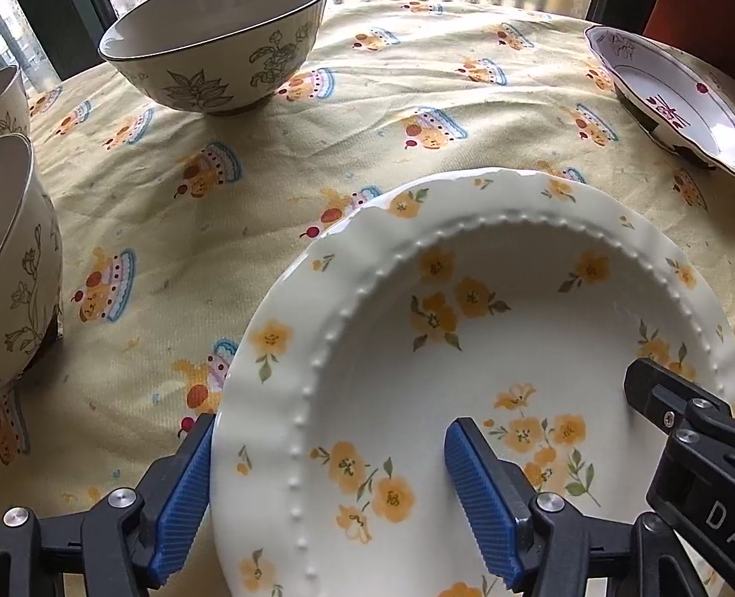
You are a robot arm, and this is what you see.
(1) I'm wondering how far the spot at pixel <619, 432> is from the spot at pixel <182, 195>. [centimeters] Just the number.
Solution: 21.9
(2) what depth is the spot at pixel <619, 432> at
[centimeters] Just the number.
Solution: 12.4
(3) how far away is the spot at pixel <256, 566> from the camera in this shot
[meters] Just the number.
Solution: 0.082
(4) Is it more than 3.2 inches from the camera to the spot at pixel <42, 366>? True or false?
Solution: true
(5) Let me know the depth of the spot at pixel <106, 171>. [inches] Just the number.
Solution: 7.1
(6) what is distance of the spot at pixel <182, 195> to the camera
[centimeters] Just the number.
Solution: 17.2
